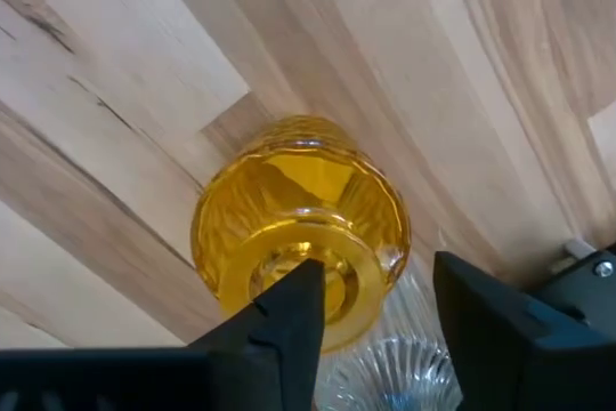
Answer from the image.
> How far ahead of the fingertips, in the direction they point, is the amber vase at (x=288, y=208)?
0.7 cm.
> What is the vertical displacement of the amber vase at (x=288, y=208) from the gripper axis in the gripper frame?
Up by 1.7 cm.
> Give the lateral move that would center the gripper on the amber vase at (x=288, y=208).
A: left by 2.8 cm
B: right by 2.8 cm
A
